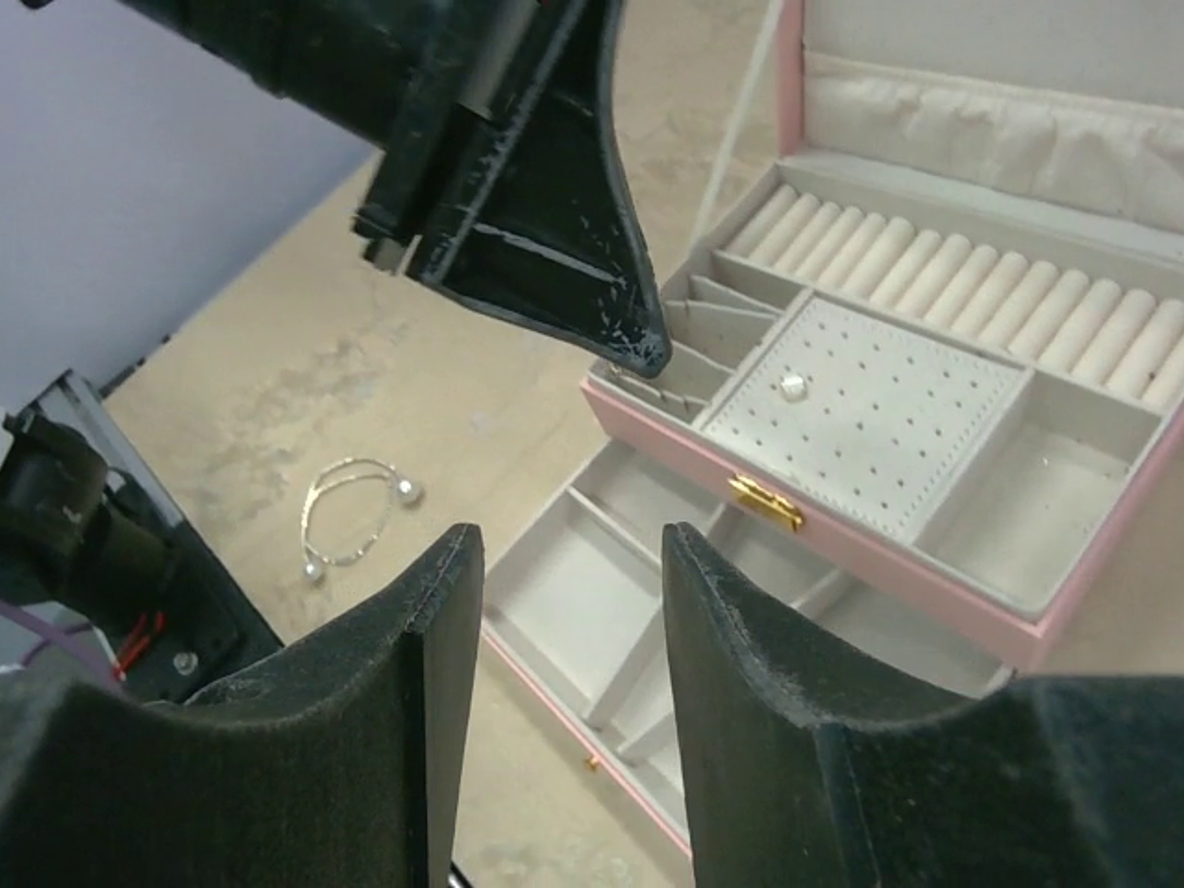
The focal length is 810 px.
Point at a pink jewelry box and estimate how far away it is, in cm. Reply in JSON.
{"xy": [914, 491], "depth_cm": 31.7}
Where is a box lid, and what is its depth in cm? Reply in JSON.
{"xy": [1144, 111], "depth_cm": 31.5}
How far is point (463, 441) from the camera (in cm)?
51.6
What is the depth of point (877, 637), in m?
0.35
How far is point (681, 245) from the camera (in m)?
0.54
